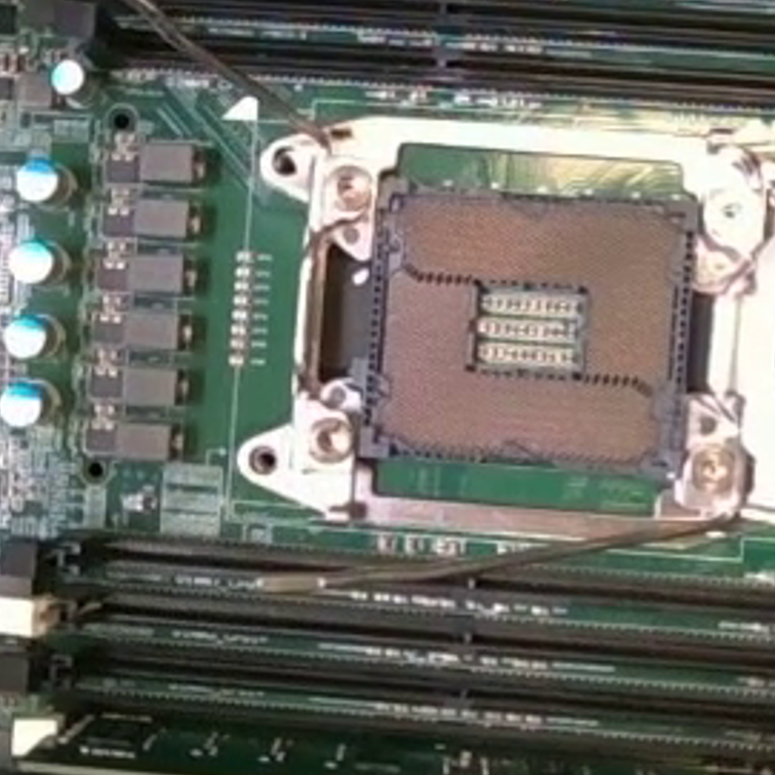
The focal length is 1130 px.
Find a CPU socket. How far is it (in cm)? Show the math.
Pixel: (496, 327)
Edges: (514, 533), (542, 128)
Apparent size = sqrt((542 - 514)^2 + (533 - 128)^2) = 406 px
True size ≈ 7.6 cm
Depth = focal length * true size / apparent size = 1130 * 7.6 / 406 = 21.2 cm
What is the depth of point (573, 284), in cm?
21.0
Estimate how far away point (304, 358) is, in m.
0.209
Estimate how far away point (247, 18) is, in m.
0.212
